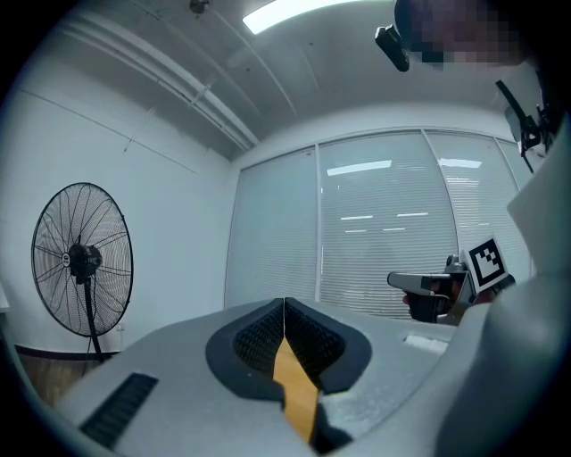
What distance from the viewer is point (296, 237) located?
1.216 metres

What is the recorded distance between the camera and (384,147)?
98.9cm

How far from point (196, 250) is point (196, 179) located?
0.894 m

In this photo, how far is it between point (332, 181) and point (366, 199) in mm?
348

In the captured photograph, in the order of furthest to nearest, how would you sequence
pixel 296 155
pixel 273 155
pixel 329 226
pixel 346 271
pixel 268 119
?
pixel 268 119, pixel 273 155, pixel 296 155, pixel 329 226, pixel 346 271

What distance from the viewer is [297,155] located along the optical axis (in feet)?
4.733

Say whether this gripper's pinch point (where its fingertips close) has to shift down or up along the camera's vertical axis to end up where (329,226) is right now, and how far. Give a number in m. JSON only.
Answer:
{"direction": "up", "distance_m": 0.068}

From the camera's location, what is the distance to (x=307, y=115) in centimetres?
151.6

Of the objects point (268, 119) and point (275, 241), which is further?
point (268, 119)

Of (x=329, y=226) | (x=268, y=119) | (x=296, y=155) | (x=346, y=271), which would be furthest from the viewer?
(x=268, y=119)

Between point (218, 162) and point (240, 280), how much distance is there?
1.707 meters

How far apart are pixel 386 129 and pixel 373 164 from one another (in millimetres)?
468

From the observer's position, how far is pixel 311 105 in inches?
60.25

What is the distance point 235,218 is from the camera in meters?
1.674

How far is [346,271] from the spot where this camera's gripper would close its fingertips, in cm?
100.0

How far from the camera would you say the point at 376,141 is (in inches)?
40.73

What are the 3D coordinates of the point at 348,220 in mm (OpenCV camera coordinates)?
(508, -65, 1035)

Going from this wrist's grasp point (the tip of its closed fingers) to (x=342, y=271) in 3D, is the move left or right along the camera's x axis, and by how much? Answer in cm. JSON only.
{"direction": "right", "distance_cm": 42.6}

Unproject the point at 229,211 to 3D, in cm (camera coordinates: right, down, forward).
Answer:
(-76.3, -23.1, 174.4)

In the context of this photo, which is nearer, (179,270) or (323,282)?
(323,282)

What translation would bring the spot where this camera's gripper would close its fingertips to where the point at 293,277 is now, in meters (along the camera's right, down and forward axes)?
(0.063, 0.378, 1.029)

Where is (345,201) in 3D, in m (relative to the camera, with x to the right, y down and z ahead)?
(0.509, -0.228, 1.078)

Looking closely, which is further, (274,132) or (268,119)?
(268,119)

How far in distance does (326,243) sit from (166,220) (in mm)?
1614

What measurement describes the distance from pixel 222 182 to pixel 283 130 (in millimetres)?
1147

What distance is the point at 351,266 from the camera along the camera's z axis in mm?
944

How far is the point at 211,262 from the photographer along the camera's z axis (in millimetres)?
1493
